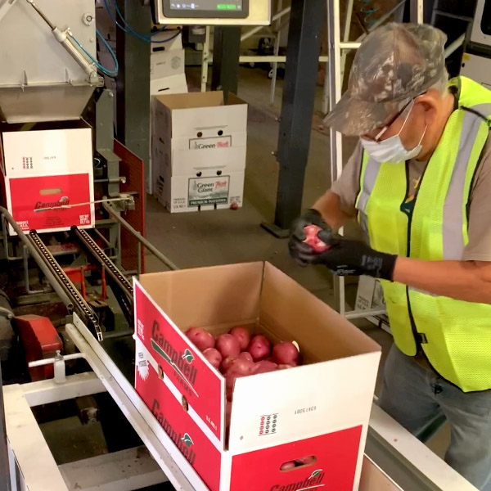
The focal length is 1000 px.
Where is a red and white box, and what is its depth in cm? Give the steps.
Location: (264, 398)
Opposite edges: (134, 285), (360, 464)
Size in the image = √((360 - 134)² + (464 - 285)²) = 288 px
Physical size ≈ 52.3 cm
Depth = focal length · physical size / size in the image = 1000 · 52.3 / 288 = 181.6 cm
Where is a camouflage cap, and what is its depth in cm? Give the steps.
Location: (388, 74)
Opposite edges: (337, 128), (434, 27)
Size in the image = √((434 - 337)² + (128 - 27)²) = 140 px
Physical size ≈ 27.0 cm
Depth = focal length · physical size / size in the image = 1000 · 27.0 / 140 = 192.9 cm
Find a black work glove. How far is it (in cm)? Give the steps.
Location: (352, 258)
Opposite edges: (300, 254), (394, 267)
Size in the image = √((394 - 300)² + (267 - 254)²) = 95 px
Physical size ≈ 18.7 cm
Depth = focal length · physical size / size in the image = 1000 · 18.7 / 95 = 196.8 cm
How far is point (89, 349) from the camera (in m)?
2.256
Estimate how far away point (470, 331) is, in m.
2.052
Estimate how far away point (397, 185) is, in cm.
206.7
